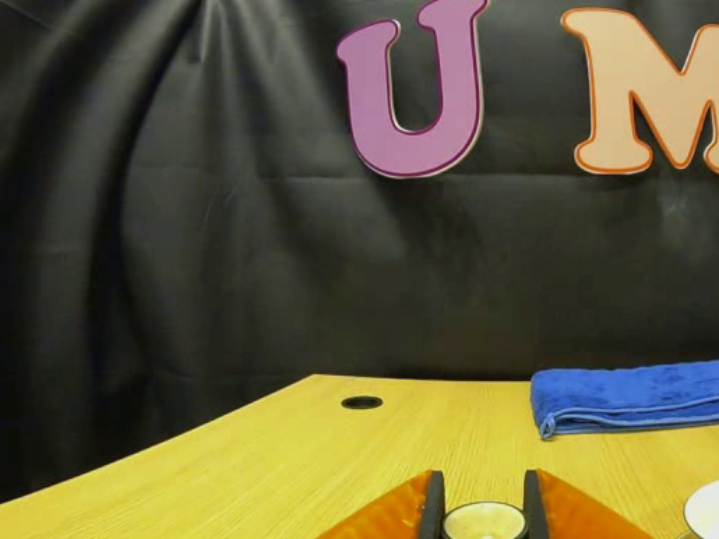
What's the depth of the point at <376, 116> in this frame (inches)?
Its depth is about 25.7 inches.

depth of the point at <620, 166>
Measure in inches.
That's 20.7 inches.

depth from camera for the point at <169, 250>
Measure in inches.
It's about 26.2 inches away.

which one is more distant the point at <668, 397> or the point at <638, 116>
It's the point at <638, 116>.

